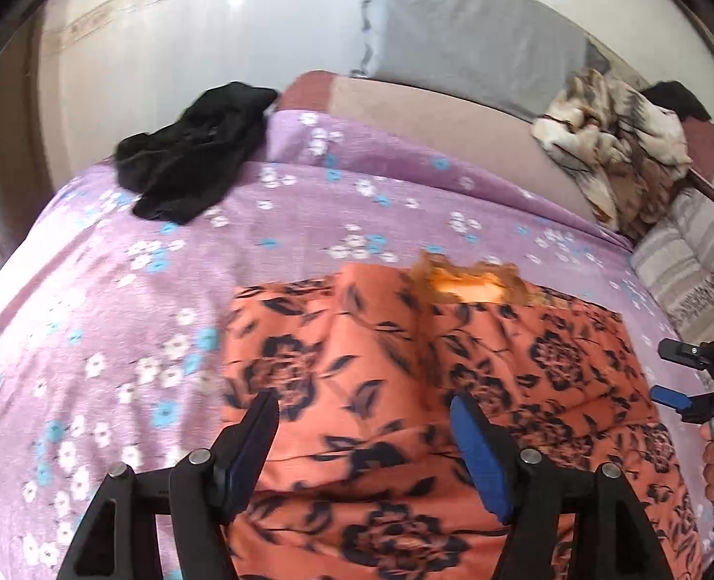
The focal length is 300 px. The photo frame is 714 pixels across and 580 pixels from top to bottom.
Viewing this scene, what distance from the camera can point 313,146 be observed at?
1.539ft

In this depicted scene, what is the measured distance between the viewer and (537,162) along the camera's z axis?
0.51m

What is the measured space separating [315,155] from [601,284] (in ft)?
1.96

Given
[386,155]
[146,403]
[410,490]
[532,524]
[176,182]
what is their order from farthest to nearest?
1. [386,155]
2. [176,182]
3. [146,403]
4. [410,490]
5. [532,524]

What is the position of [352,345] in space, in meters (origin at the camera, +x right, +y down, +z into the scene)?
(-0.003, 0.039, 0.209)

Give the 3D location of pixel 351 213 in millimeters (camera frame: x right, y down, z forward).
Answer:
(-8, -117, 452)

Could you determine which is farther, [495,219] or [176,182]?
[495,219]

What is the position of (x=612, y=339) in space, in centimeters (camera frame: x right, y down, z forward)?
(38.1, 6.3, 32.6)

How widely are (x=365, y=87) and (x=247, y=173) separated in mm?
284

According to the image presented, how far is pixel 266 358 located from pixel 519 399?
22.9cm

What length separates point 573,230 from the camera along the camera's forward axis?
543 mm

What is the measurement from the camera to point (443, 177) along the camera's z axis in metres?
0.48

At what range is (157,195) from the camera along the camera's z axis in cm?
38.4

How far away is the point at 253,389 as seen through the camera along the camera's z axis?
20.6 cm

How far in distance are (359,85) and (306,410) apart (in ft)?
1.90

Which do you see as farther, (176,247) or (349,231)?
(349,231)

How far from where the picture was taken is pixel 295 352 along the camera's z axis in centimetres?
23.3

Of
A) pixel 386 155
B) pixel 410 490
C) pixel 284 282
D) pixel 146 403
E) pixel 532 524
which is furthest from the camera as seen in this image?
pixel 386 155

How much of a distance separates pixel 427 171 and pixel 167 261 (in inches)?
16.58

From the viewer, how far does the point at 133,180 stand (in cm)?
38.5

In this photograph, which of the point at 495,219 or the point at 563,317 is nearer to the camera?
the point at 563,317

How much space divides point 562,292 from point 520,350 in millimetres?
211

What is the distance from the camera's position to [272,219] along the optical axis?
0.42 metres
